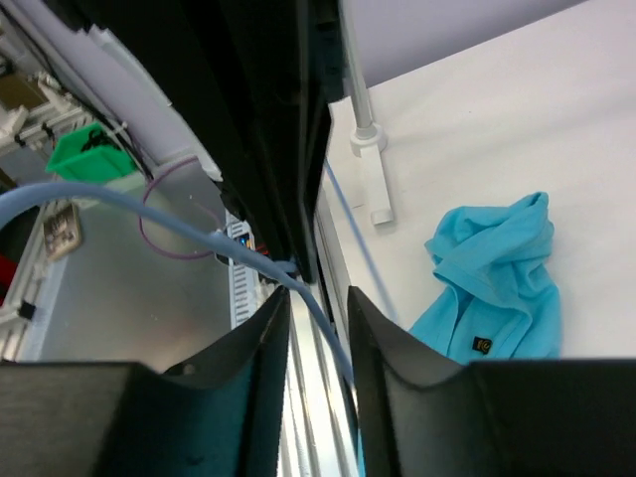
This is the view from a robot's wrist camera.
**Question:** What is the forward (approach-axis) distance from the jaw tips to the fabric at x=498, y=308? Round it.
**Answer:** About 13cm, forward only.

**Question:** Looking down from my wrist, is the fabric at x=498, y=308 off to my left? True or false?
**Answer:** false

